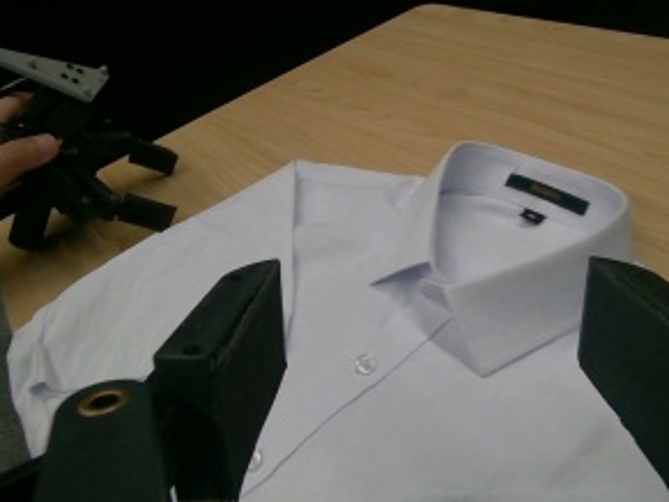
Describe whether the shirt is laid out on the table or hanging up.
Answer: The shirt is laid out on the table.
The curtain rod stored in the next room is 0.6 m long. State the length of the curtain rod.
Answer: 0.6 m
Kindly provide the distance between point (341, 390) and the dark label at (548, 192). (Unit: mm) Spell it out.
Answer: One hundred eighty-three millimetres.
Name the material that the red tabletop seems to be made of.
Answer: The tabletop is light brown, not red; it looks like wood.
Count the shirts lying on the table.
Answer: There is one shirt on the table.
